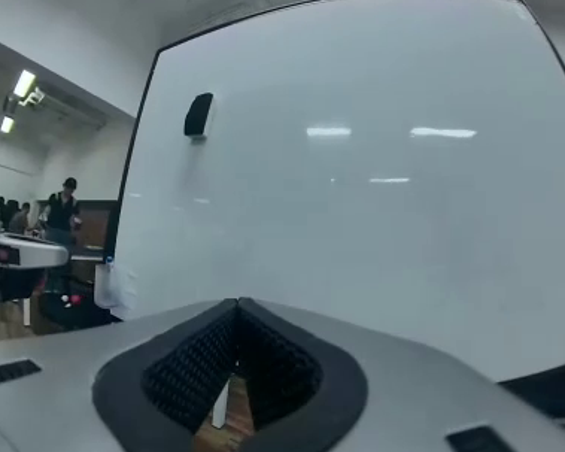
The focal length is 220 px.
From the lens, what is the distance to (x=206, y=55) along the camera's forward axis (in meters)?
0.50

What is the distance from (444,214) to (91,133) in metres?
4.84

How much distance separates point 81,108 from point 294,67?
4.22 meters

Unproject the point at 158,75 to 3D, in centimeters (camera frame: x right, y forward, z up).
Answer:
(-38.0, 54.4, 47.4)

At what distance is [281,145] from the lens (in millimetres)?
406

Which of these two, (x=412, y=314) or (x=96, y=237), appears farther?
(x=96, y=237)

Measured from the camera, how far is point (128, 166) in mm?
532

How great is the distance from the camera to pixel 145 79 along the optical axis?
1.74 meters

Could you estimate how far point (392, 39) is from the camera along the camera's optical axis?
32.9 cm

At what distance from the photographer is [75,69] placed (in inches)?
42.39

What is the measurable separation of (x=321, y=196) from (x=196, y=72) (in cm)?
49.5

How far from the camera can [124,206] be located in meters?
0.52

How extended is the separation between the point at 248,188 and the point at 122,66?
89.50 inches

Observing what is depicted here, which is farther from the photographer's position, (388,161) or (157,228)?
(157,228)

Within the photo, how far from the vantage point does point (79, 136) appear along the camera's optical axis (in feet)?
10.32

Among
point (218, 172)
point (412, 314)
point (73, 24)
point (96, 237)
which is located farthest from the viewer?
point (96, 237)

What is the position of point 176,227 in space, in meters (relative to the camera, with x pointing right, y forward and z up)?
(-0.234, 0.469, -0.008)
